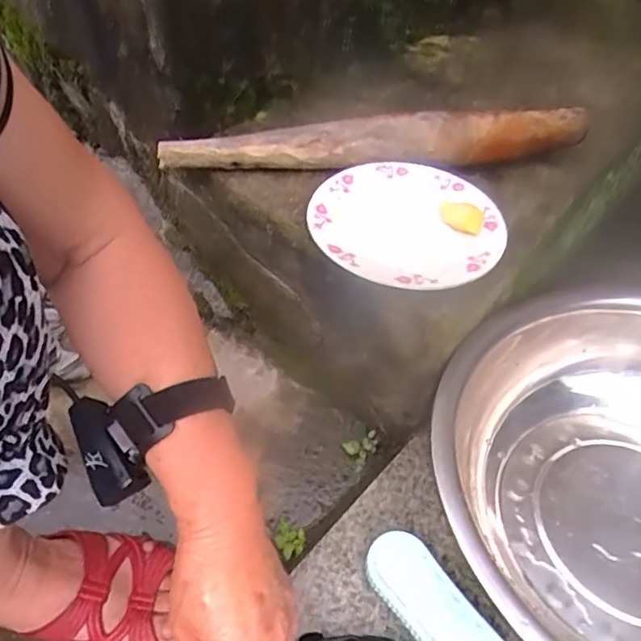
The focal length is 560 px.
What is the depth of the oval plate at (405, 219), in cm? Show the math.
Edge pixels: (306, 210), (507, 244)
Real size: about 18.4 cm
Size in the image = sqrt((507 - 306)^2 + (244 - 210)^2) = 204 px
Depth = focal length * real size / size in the image = 560 * 18.4 / 204 = 50.5 cm
